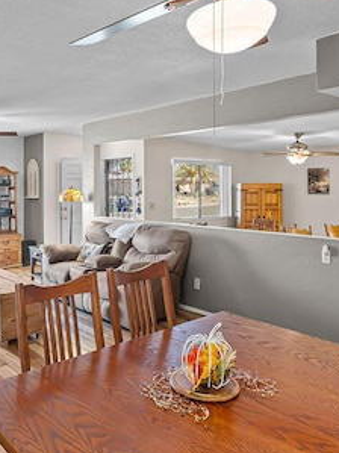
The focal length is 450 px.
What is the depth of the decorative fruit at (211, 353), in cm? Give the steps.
Opposite edges: (193, 334), (219, 389)
True size ≈ 20.9 cm
Apparent size = √((219 - 193)² + (389 - 334)²) = 61 px
Distance from the camera = focal length · true size / apparent size = 450 · 20.9 / 61 = 154.2 cm
